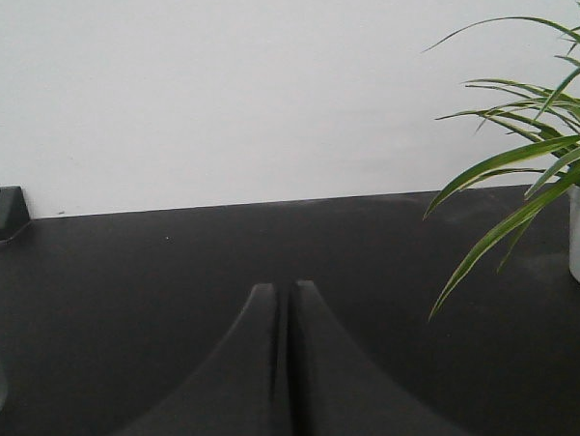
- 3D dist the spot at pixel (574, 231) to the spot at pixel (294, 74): 49.6 centimetres
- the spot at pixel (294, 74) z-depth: 83.4 centimetres
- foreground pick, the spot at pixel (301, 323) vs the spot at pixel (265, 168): the spot at pixel (301, 323)
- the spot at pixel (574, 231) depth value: 62.4 centimetres
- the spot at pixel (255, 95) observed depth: 84.1 centimetres
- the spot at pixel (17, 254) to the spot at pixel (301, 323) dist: 80.2 centimetres
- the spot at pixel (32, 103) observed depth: 81.6 centimetres
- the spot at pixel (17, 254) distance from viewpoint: 76.5 centimetres
